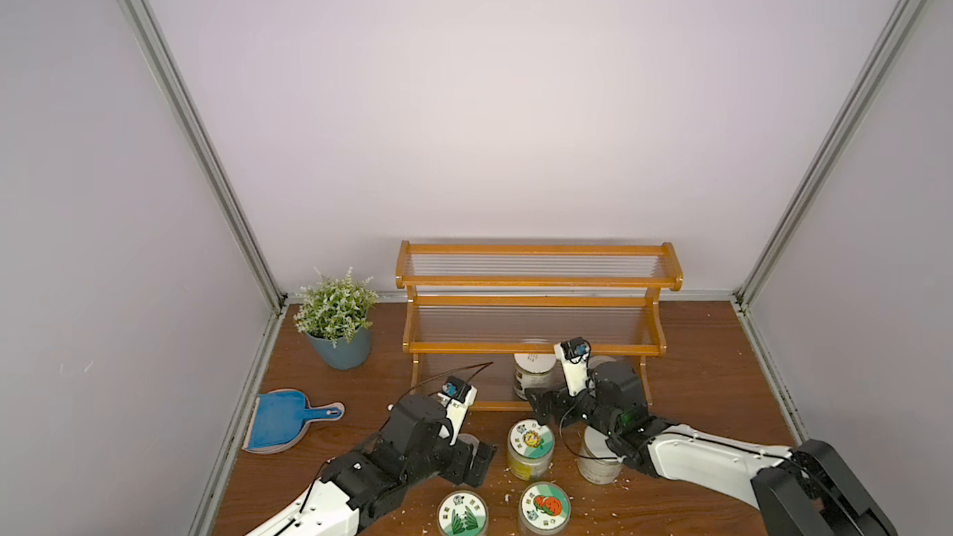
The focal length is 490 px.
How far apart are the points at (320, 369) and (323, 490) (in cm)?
59.5
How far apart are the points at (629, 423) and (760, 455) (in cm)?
21.1
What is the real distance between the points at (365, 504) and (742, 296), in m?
1.100
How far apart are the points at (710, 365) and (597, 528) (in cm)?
47.4
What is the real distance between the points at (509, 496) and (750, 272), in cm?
81.5
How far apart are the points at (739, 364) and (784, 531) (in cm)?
73.4
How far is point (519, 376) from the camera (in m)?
0.982
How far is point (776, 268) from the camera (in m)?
1.159
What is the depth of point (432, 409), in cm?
62.9
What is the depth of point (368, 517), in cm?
56.8
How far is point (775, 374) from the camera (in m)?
1.149
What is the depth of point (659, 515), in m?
0.884
